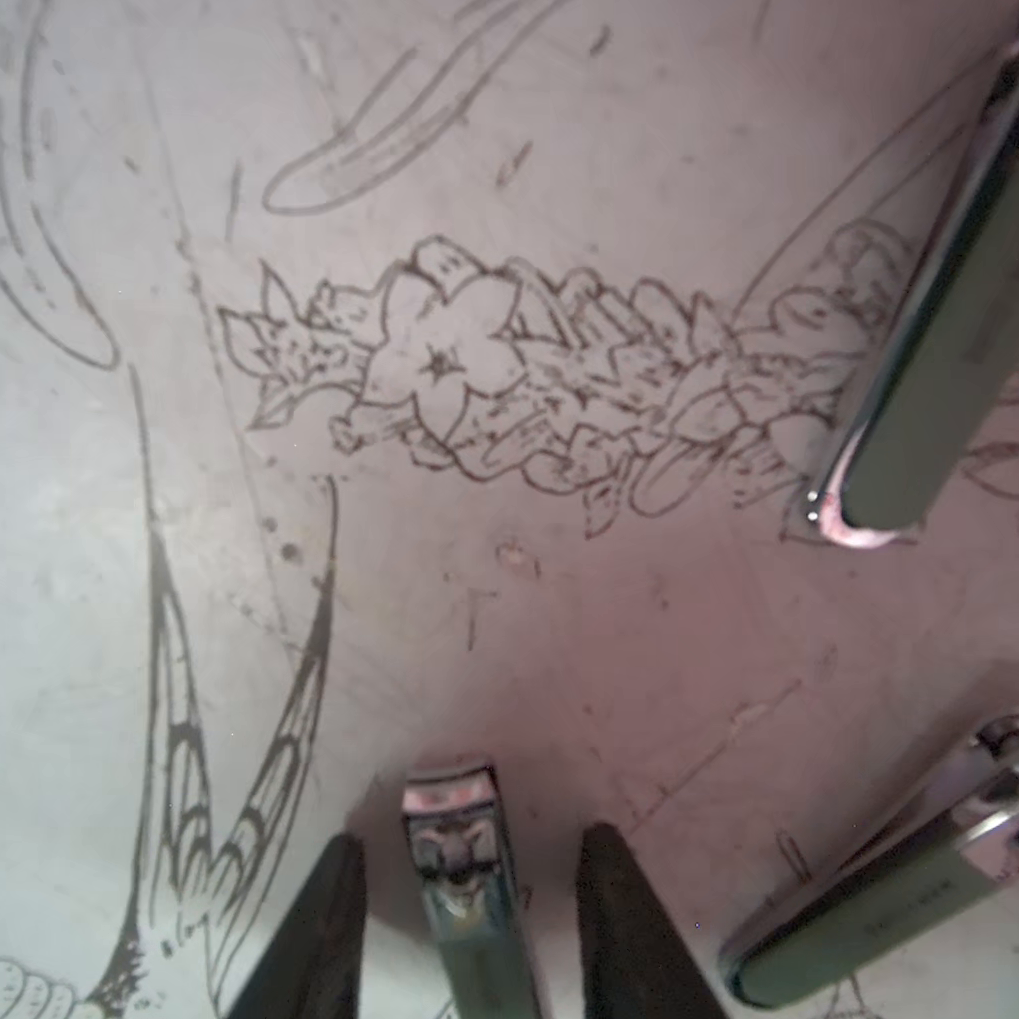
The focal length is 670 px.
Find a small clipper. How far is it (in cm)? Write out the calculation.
Position in the image: (456, 817)
Endpoints: (434, 937), (520, 920)
Size in the image = √((520 − 434)² + (937 − 920)²) = 88 px
Physical size ≈ 1.2 cm
Depth = focal length × physical size ÷ size in the image = 670 × 1.2 ÷ 88 = 9.1 cm
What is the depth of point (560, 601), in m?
0.09
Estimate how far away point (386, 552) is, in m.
0.09
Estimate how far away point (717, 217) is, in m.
0.07
